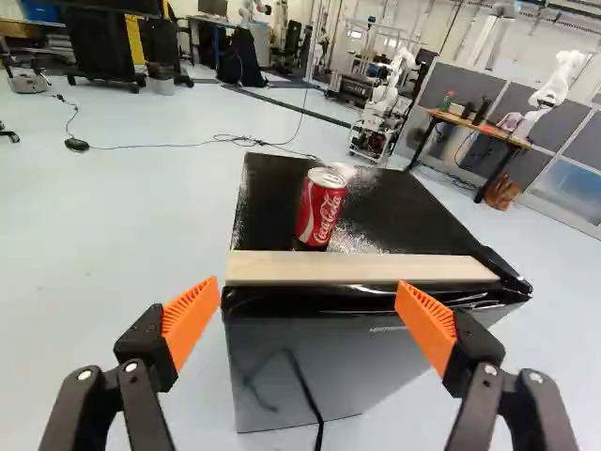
Question: Is the point at x=84, y=279 further back in the scene than the point at x=116, y=124? Yes or no?
Answer: no

Question: I need to know if the point at x=546, y=389 is closer than 6.3 cm to the camera. Yes or no?
Answer: no

Question: The point at x=372, y=147 is less than 700 cm from camera, true? Yes or no?
Answer: yes

Question: what depth is the point at x=229, y=164 at
Roughly is fine.
Answer: approx. 213 cm

Question: Estimate the camera's range to the point at x=233, y=36. Roughly is fine.
Answer: approx. 445 cm

Question: What distance is the point at x=382, y=142 from the camera at? Roughly is fine.
Answer: approx. 281 cm

Question: how far apart the point at x=382, y=142 and the point at x=372, y=147
Roughly is fine.
Answer: approx. 14 cm

